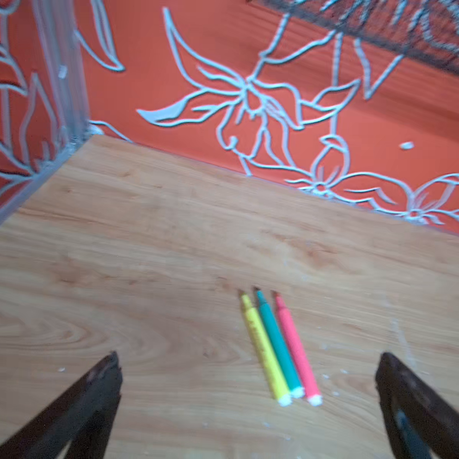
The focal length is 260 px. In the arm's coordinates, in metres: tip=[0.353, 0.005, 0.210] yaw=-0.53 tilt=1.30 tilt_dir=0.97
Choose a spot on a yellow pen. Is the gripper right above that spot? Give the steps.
Yellow pen: pixel (273, 371)
Going straight down, the gripper lands at: (187, 456)
Offset right in the image ~ 0.079 m
Offset up in the image ~ 0.065 m
Image right, in the arm's axes = (cos(yaw), sin(yaw)) = (cos(-0.53), sin(-0.53)) = (0.863, -0.506)
Image up, in the arm's axes = (-sin(yaw), cos(yaw)) = (0.506, 0.863)
Move = offset right * image right + offset up * image up = 0.079 * (0.863, -0.506) + 0.065 * (0.506, 0.863) = (0.101, 0.016) m
Target = tip + move = (0.353, 0.005) + (0.101, 0.016) = (0.454, 0.021) m
Distance to move = sqrt(0.101**2 + 0.016**2) = 0.102 m
Lined up (within 0.02 m)? 0.102 >= 0.02, so no
